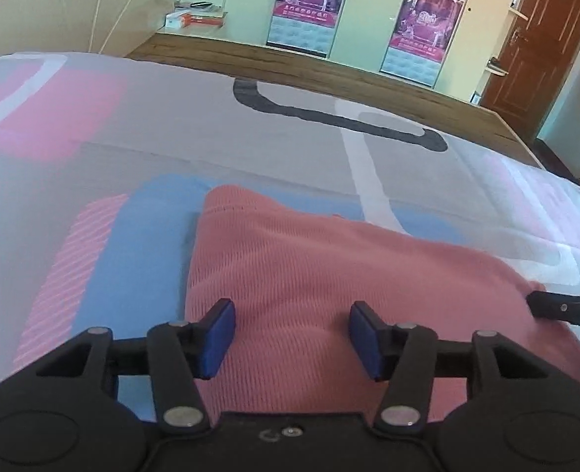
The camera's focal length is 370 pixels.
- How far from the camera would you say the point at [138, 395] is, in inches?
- From where the picture was taken, the point at [138, 395] is about 5.1 inches away.
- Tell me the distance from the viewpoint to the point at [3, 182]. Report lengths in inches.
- Relative to the camera, the point at [3, 182] sits at a depth of 7.8 inches.
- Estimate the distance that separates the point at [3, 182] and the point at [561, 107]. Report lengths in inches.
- The real-world distance between the point at [3, 182] and the point at [561, 107] is approximately 153.1 inches.
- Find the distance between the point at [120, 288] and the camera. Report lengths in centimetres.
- Looking through the camera, the point at [120, 288] is about 18.0 centimetres away.
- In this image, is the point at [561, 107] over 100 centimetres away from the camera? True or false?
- True.
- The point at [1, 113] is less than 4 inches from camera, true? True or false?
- False.
